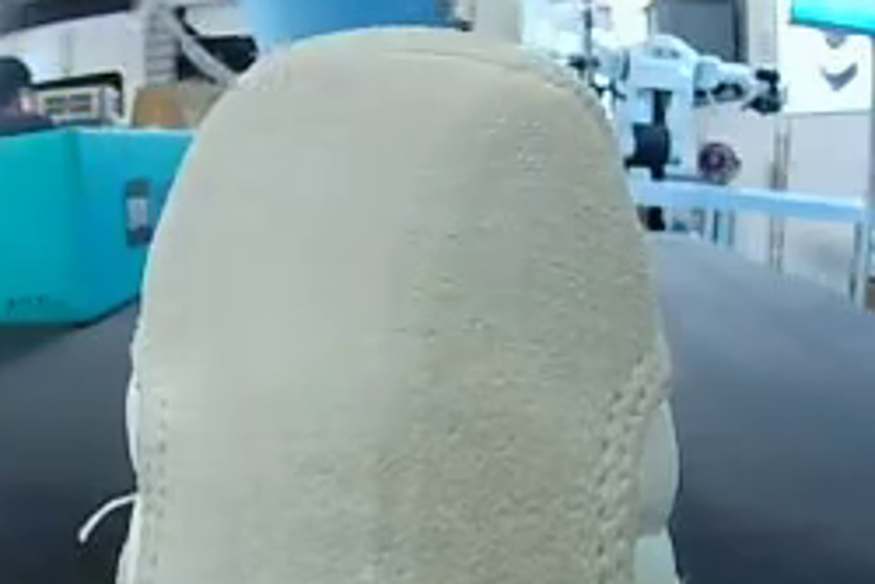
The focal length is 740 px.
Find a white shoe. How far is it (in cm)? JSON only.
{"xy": [400, 368], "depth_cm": 7.2}
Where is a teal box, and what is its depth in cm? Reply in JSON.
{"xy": [12, 229], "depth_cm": 47.2}
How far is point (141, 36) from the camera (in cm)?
545.3
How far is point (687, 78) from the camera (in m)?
2.722
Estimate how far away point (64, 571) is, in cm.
20.0
